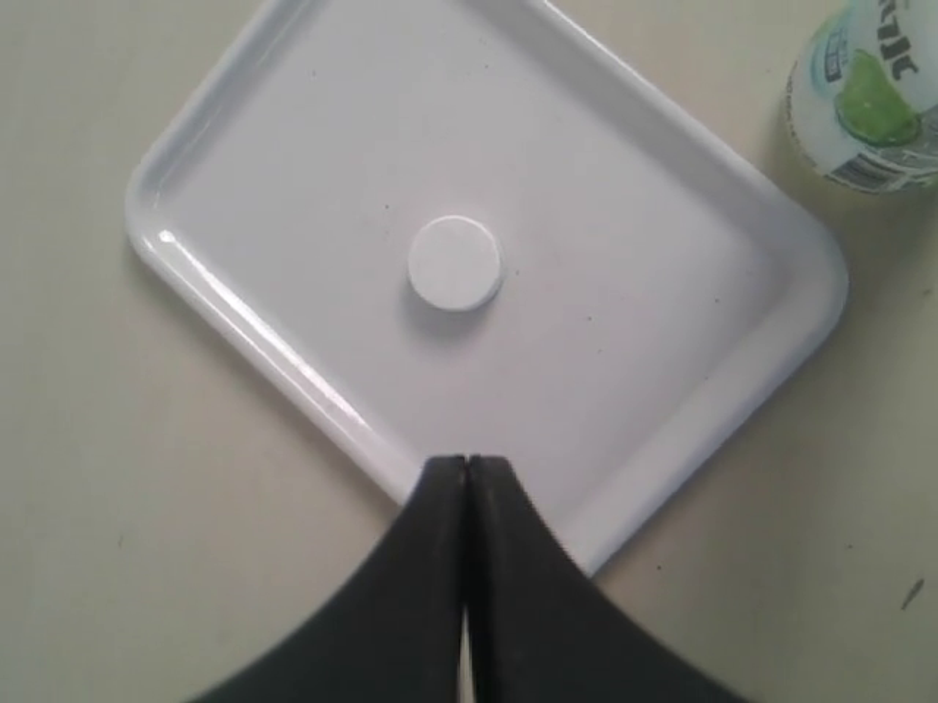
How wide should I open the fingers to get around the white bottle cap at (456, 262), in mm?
Around 39 mm
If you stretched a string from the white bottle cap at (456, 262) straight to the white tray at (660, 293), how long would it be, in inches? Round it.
Around 3 in
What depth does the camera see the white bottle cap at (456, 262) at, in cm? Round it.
Around 30 cm
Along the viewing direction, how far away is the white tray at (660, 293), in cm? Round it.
Around 29 cm
